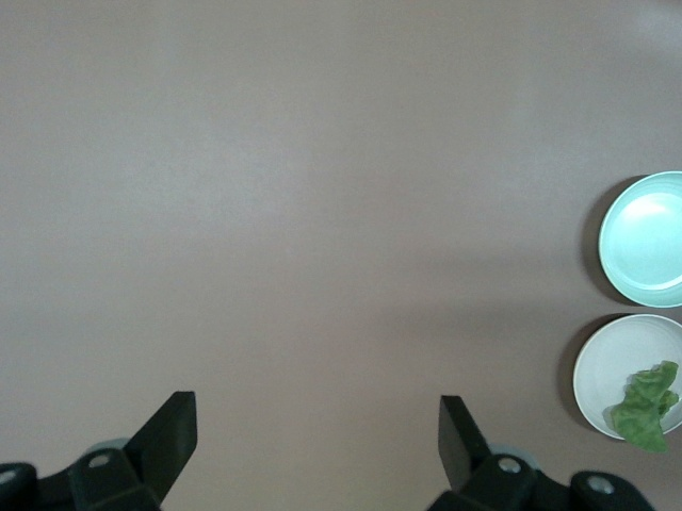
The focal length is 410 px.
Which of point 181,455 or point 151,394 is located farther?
point 151,394

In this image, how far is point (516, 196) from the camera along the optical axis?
611 millimetres

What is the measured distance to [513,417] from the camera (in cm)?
65.1

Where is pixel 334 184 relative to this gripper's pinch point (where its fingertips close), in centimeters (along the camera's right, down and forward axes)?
(-0.5, -17.3, 44.5)

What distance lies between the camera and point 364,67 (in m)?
0.590

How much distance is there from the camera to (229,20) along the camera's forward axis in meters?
0.584

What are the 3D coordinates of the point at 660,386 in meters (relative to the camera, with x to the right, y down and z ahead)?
(0.471, 0.190, 0.611)

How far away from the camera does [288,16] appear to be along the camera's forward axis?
583 mm

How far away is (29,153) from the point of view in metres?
0.606

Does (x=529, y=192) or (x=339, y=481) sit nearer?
(x=529, y=192)

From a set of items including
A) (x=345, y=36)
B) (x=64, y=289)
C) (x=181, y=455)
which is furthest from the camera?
(x=64, y=289)

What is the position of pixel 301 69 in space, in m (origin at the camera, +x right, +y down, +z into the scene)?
(-0.062, -0.274, 0.591)

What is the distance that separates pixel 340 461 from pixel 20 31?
796mm

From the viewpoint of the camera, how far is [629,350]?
0.635 meters

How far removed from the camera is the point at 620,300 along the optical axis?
0.629 m

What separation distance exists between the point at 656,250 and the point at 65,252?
0.889 m

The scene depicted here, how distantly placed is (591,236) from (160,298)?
2.172 ft

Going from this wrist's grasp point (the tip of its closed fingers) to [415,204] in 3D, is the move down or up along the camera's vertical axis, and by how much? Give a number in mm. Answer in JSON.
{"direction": "up", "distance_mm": 144}

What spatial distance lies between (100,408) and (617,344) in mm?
817

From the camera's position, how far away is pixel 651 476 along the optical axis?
663 mm

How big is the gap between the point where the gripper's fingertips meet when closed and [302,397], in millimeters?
511

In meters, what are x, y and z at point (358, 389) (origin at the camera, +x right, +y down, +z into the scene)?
(0.022, 0.202, 0.646)

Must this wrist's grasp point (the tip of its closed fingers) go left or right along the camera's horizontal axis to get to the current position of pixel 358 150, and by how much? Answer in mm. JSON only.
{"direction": "right", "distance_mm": 31}

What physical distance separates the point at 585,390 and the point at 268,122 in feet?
2.082

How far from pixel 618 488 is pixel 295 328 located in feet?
1.841

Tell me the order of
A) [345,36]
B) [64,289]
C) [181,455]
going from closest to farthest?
1. [181,455]
2. [345,36]
3. [64,289]
